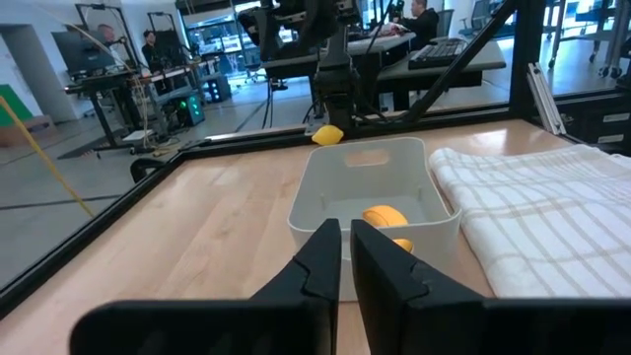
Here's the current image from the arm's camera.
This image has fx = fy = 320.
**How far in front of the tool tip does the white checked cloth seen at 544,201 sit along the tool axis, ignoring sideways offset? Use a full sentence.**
The along-axis distance from the fingertips to the white checked cloth seen at 544,201 works out to 211 mm.

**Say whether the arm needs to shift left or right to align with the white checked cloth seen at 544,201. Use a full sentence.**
The side of the gripper that the white checked cloth seen at 544,201 is on is the right.

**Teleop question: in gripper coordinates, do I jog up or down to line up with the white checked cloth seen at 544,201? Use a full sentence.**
In the tool frame, pointing straight at the white checked cloth seen at 544,201 requires the gripper to move down.

